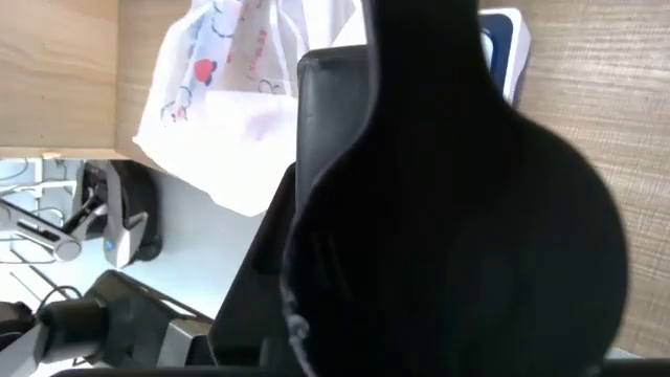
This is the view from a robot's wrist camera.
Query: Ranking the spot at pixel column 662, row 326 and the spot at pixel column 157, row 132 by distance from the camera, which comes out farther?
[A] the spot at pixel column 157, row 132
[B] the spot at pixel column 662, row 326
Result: A
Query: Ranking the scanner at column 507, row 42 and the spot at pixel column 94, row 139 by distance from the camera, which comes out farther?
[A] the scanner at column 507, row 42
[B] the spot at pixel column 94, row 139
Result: B
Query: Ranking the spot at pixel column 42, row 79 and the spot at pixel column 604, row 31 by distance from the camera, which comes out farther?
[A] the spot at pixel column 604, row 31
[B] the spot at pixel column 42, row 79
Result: B
